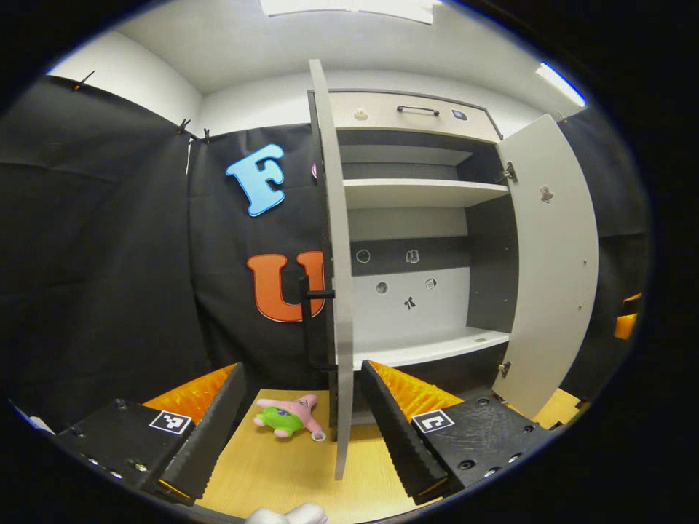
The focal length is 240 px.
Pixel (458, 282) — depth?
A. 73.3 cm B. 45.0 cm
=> A
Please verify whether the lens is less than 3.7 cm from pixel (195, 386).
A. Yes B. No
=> B
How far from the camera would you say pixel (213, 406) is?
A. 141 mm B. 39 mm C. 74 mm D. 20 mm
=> C
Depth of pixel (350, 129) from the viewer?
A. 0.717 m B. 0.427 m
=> B
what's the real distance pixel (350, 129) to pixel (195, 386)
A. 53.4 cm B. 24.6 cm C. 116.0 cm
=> A
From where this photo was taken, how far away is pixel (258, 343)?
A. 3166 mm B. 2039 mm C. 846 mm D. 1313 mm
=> C
